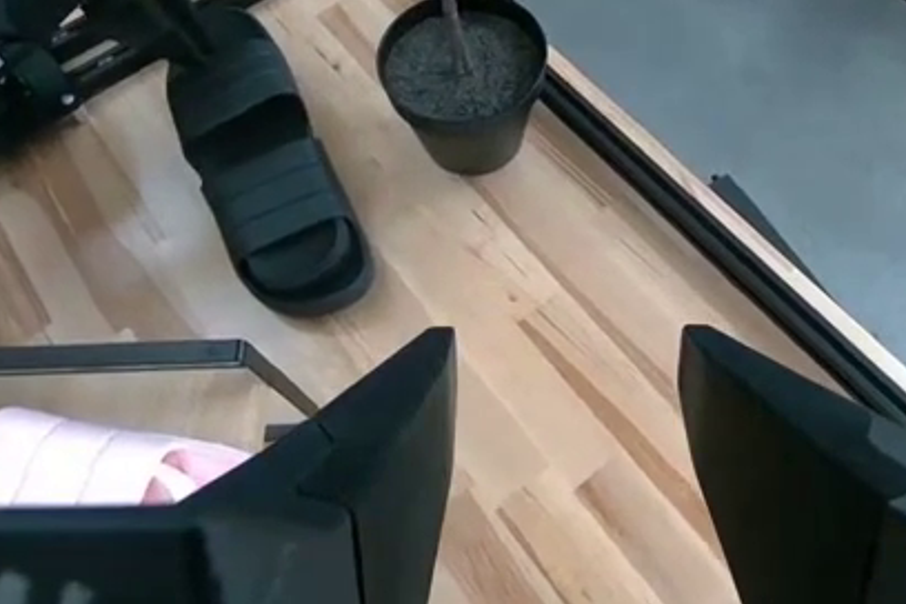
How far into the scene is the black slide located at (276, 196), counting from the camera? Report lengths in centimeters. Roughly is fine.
51 cm.
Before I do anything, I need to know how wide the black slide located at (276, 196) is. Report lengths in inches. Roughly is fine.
4 in.
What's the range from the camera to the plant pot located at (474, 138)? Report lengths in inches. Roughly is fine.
20 in.
